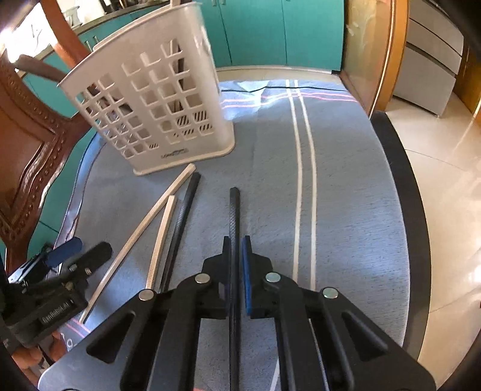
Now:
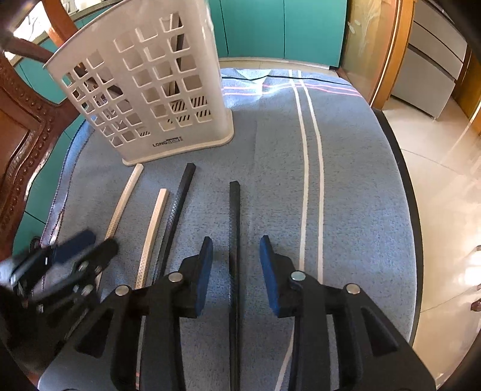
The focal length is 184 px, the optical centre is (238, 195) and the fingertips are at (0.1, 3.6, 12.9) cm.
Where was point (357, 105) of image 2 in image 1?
[352, 110]
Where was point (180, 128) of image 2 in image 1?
[186, 141]
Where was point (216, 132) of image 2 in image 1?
[218, 143]
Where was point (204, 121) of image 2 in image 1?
[207, 134]
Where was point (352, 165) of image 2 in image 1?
[346, 169]
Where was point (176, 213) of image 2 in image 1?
[183, 217]
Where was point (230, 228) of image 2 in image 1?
[230, 229]
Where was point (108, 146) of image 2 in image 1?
[120, 157]
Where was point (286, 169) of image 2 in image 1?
[283, 174]
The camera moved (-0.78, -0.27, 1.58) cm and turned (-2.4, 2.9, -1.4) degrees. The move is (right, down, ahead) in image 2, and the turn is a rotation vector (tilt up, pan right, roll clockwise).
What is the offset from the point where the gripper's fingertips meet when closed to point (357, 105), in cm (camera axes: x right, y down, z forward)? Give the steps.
Match in image 1: (352, 110)
Lens distortion: too large to triangulate
Depth ≈ 16.6 cm
Right of the camera ≈ 14.2 cm
Down from the camera ≈ -10.8 cm
From the fingertips = (right, down, depth) − fingertips = (14.2, -10.8, 16.6) − (0.1, 3.6, 12.9) = (14.1, -14.4, 3.7) cm
If I closed now, would that point be between the fingertips? no
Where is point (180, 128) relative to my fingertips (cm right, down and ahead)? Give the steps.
Match in image 1: (186, 141)
Lens distortion: small
Without the rotation = (186, 141) rotated by (2.4, -2.9, 1.4) degrees = (176, 130)
Shift in x = 176 − 180 = -4 px, too small to triangulate
Depth ≈ 15.1 cm
Right of the camera ≈ -5.1 cm
Down from the camera ≈ -6.0 cm
From the fingertips = (right, down, depth) − fingertips = (-5.1, -6.0, 15.1) − (0.1, 3.6, 12.9) = (-5.2, -9.6, 2.2) cm
If I closed now, would that point be between the fingertips? no
